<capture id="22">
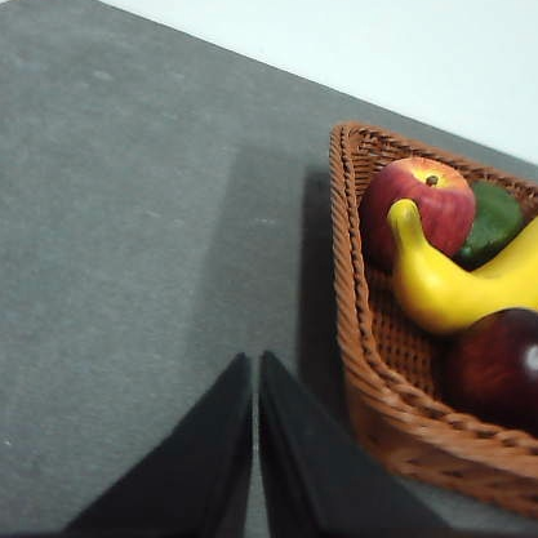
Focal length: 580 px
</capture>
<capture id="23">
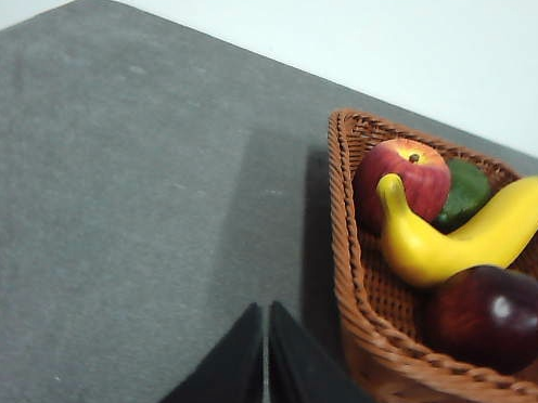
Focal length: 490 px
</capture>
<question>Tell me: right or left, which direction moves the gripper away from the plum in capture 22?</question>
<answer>left</answer>
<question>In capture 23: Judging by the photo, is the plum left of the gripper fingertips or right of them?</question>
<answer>right</answer>
